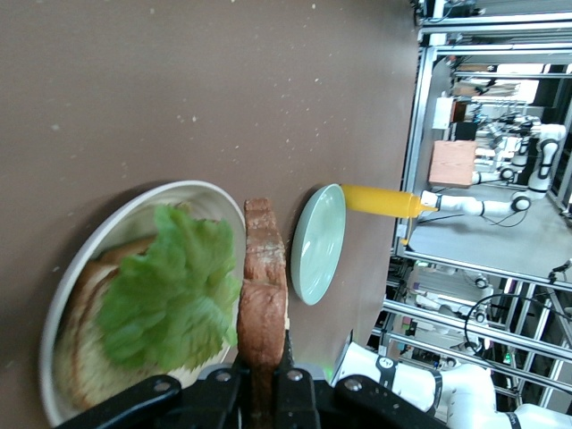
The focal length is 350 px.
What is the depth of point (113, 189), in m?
0.224
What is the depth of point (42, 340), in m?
0.184
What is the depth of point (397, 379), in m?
0.935
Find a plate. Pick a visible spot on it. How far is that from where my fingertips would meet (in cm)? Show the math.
Where the fingertips would meet: pixel (267, 349), depth ~ 16.4 cm
Plate: pixel (320, 228), depth ~ 59.1 cm
Forward = object depth - fingertip depth = 59.1 - 16.4 = 42.7 cm
Right of the fingertips ~ 6.4 cm
Down from the fingertips ~ -4.5 cm
Distance = sqrt(forward**2 + right**2 + down**2) = sqrt(42.7**2 + 6.4**2 + (-4.5)**2) = 43.4 cm
